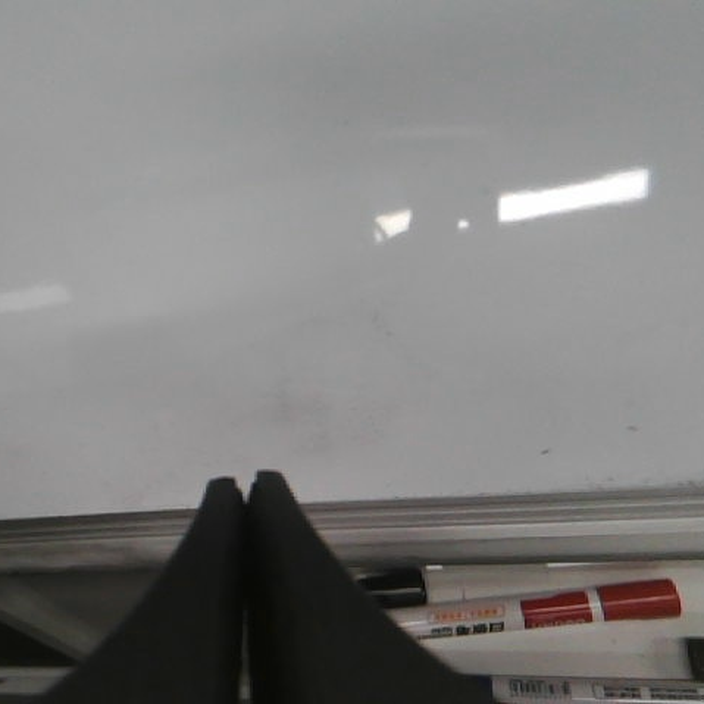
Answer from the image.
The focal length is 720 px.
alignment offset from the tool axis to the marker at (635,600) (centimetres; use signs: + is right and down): (10.3, 6.3)
